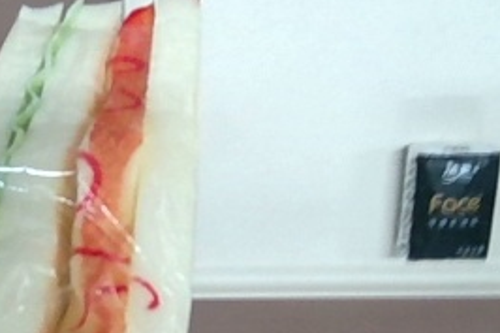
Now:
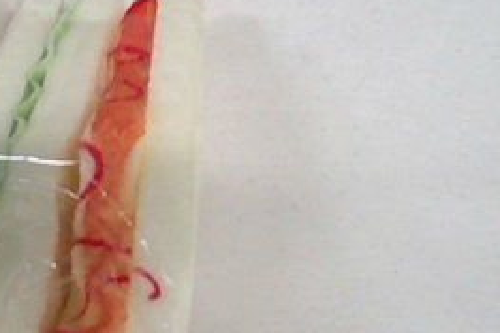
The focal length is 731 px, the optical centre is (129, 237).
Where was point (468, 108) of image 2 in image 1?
out of view
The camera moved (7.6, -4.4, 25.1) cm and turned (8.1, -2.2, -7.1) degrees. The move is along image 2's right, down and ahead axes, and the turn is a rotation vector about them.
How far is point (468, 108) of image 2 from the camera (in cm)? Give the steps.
In image 1: out of view, so can't triangulate
Depth by eye ~ 20.5 cm
